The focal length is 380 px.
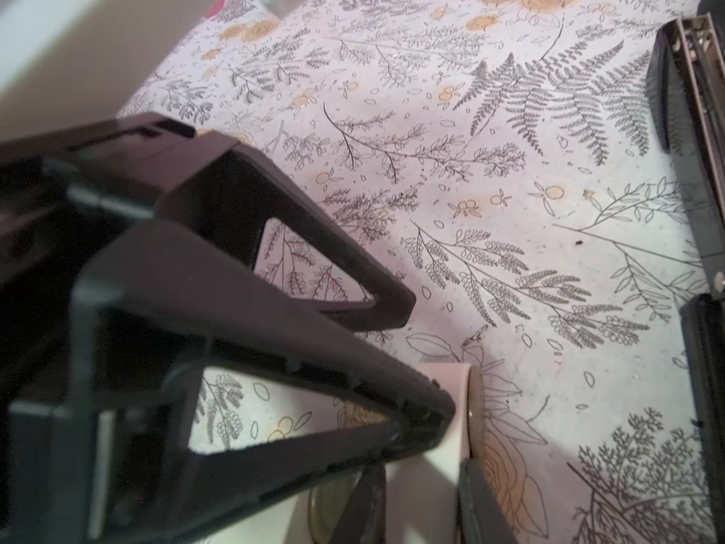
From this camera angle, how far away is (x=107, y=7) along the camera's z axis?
0.227 feet

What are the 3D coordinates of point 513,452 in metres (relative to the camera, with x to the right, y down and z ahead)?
(0.051, 0.057, 0.120)

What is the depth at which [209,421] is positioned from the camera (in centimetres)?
17.4

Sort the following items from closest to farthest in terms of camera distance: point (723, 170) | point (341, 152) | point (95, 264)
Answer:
1. point (95, 264)
2. point (723, 170)
3. point (341, 152)

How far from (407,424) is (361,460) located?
1.4 cm

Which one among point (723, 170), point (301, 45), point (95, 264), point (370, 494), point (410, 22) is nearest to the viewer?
point (95, 264)

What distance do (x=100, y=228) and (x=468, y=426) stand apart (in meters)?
0.098

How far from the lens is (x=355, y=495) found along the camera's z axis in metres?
0.082

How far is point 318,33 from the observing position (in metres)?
0.352

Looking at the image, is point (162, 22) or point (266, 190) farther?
point (266, 190)

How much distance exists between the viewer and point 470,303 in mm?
155

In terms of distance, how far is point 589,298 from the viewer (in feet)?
0.446

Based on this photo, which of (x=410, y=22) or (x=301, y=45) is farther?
(x=301, y=45)

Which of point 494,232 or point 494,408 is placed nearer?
point 494,408

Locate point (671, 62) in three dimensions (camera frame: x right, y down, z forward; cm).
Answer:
(14.3, -9.1, 15.2)

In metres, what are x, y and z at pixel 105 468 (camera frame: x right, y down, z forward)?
(-0.040, 0.029, 0.068)

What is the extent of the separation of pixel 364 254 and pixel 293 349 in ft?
0.232

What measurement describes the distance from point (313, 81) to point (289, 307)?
0.279 meters

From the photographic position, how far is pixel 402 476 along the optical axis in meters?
0.096

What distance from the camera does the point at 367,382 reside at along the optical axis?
0.270 feet

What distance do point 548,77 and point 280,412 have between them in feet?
0.740

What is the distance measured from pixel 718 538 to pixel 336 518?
110 millimetres

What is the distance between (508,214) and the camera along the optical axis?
17.1 cm
